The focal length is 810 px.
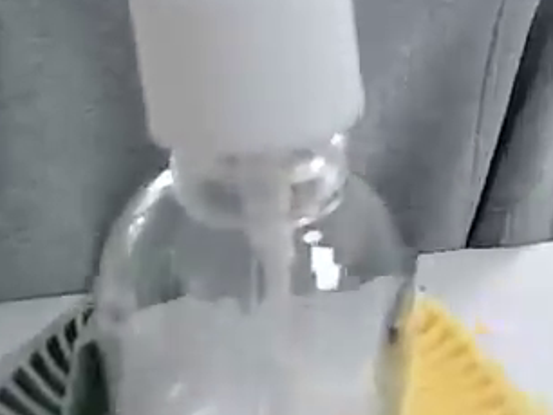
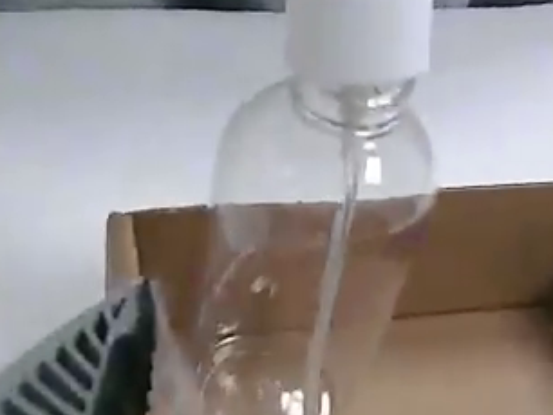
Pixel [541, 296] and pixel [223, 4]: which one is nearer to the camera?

pixel [541, 296]

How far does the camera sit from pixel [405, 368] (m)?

0.257 meters

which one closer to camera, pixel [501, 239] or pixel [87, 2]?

pixel [501, 239]

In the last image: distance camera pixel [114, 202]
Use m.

0.297 meters

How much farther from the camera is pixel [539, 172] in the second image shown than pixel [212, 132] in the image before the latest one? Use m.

0.243 meters

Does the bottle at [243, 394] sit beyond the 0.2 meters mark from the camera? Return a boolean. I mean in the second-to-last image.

false

